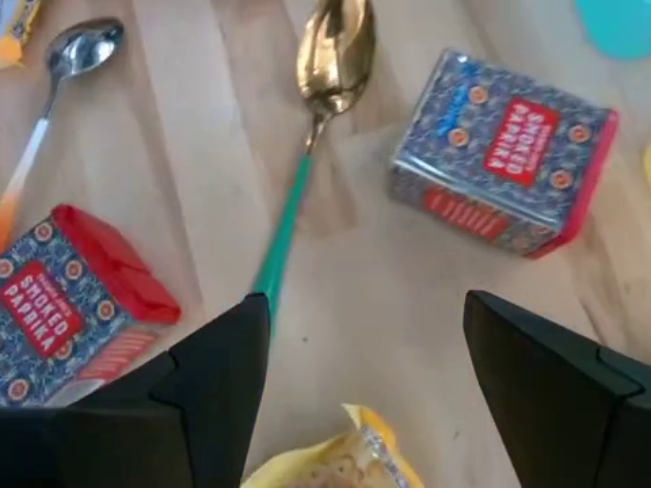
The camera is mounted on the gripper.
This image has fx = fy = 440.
Between the utensil at (86, 45) and the packet at (357, 461), which sits closer to the tool tip? Format: JSON
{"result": "packet"}
